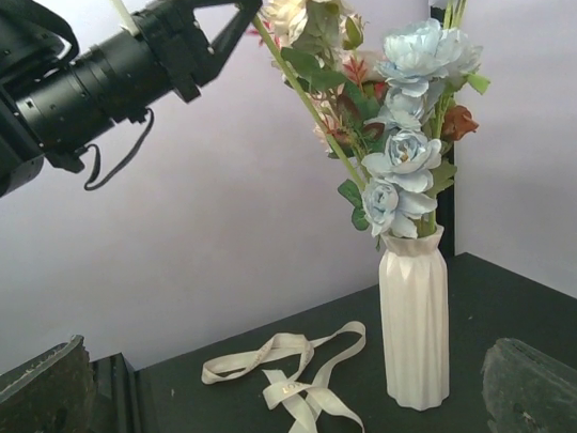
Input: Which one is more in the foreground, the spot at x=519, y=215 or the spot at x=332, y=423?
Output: The spot at x=332, y=423
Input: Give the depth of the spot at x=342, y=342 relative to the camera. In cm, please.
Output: Roughly 68.9 cm
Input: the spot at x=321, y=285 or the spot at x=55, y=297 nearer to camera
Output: The spot at x=55, y=297
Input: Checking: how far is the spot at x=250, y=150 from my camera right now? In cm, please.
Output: Roughly 74.6 cm
